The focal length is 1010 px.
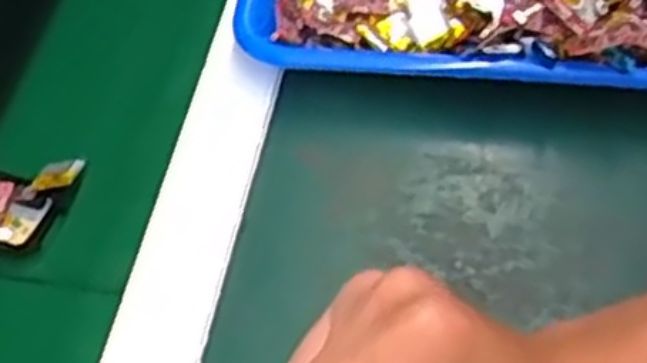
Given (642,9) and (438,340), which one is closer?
(438,340)

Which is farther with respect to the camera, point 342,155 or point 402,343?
point 342,155

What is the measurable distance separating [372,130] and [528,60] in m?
0.082

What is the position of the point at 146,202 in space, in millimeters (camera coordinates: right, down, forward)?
(-83, 10, 479)

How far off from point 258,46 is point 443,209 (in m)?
0.121

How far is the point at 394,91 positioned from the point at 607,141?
104 mm

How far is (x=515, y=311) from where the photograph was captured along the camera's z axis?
0.442 metres

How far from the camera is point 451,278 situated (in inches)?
17.87

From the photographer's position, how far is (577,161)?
1.573 ft

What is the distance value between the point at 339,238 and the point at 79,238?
120 mm

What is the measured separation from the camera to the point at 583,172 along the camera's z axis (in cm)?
47.7

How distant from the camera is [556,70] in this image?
1.558 ft

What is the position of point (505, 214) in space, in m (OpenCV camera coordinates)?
(0.084, 0.015, 0.468)

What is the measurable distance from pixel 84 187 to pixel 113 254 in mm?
41

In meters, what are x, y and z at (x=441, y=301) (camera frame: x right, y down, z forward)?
(0.036, 0.036, 0.310)

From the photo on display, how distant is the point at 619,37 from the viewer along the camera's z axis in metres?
0.468

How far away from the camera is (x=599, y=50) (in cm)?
47.0

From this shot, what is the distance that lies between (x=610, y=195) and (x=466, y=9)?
113 millimetres

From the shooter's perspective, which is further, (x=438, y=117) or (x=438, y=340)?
(x=438, y=117)

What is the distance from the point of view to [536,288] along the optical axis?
1.459 ft

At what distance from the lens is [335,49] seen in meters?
0.492
